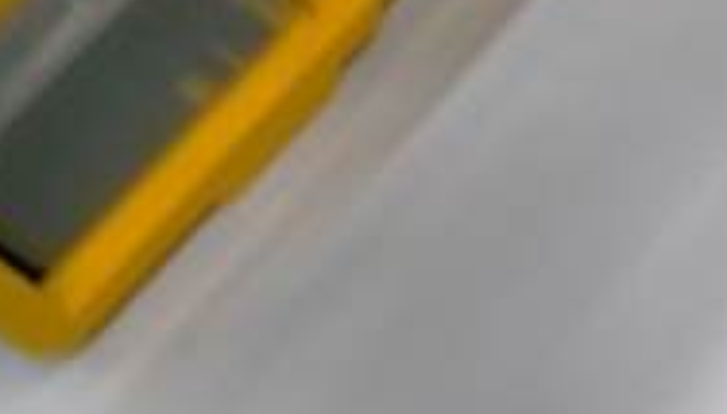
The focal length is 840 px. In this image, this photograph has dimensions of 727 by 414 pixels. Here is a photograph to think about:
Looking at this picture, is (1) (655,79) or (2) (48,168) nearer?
(2) (48,168)

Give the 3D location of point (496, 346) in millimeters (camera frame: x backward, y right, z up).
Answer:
(-237, 37, -40)

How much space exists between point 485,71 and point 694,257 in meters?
0.089

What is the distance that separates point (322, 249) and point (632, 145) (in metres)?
0.098

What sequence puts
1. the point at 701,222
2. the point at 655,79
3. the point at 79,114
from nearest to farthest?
the point at 79,114, the point at 701,222, the point at 655,79

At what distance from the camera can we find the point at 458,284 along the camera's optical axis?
0.248 meters

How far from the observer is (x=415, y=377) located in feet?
0.776

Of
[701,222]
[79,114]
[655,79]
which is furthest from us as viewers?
[655,79]

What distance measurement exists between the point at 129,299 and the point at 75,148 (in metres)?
0.057

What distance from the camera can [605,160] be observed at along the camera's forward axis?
0.852ft

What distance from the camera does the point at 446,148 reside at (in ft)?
0.886

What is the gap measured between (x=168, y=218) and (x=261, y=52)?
2.37 inches

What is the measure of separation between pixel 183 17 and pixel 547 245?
0.122 m

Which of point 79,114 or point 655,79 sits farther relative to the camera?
point 655,79

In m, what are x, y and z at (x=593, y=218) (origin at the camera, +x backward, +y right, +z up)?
(-0.251, 0.067, -0.004)

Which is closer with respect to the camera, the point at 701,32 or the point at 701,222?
the point at 701,222

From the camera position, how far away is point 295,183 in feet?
0.896

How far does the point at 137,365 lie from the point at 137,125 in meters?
0.073

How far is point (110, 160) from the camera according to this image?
9.48 inches

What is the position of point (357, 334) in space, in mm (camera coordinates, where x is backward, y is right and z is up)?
(-245, -2, -38)

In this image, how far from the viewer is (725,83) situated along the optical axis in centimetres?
26.5

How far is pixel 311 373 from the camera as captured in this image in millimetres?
242

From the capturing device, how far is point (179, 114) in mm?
254
